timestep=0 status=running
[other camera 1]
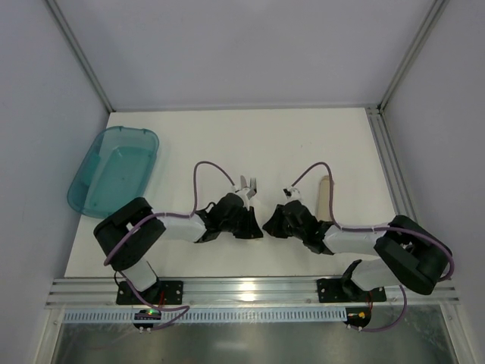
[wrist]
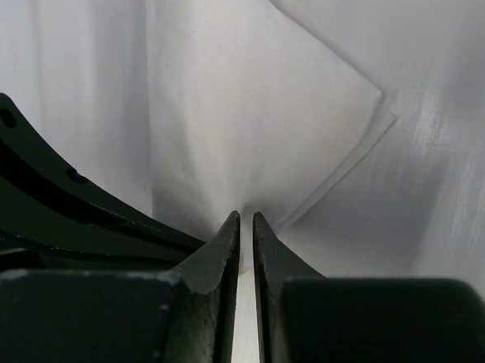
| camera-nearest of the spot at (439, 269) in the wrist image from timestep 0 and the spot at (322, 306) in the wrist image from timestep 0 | The spot at (322, 306) in the wrist image from timestep 0 |
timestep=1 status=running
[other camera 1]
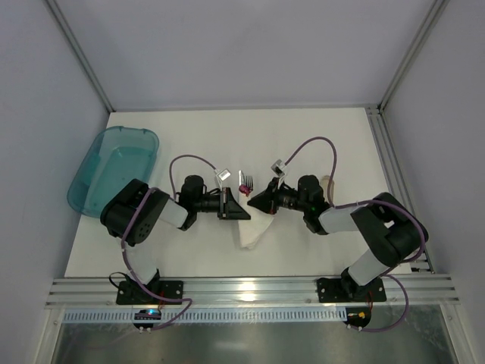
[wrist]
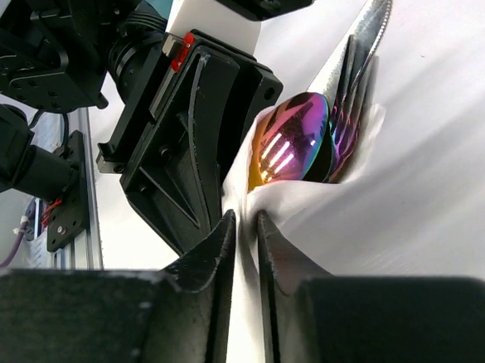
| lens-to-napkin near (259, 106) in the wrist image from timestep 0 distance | 143 millimeters |
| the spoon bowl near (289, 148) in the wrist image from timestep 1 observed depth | 137 millimeters |
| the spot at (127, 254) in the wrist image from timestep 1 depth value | 336 millimeters |
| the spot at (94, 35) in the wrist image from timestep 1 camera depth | 199 millimeters |
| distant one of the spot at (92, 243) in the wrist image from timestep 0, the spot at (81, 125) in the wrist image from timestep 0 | The spot at (81, 125) in the wrist image from timestep 0 |
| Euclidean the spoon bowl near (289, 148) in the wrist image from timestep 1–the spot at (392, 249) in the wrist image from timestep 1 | 108 millimeters |
